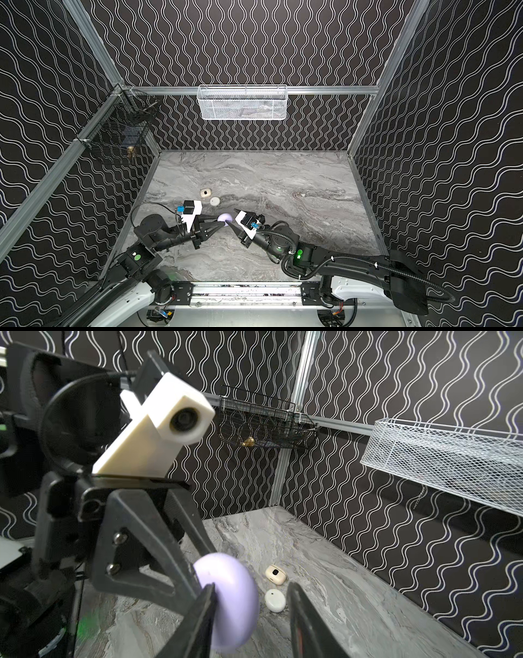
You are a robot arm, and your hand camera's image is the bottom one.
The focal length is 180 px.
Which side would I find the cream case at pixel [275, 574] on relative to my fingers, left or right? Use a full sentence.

The cream case at pixel [275, 574] lies to the gripper's right.

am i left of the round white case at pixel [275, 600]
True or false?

True.

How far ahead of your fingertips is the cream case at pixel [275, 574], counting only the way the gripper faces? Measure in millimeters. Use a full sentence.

Moving straight along its axis, the tool tip reaches the level of the cream case at pixel [275, 574] after 274 millimeters.

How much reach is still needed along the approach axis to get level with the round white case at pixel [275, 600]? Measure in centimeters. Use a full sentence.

The fingertips would come level with the round white case at pixel [275, 600] after a forward move of 20.1 centimeters.

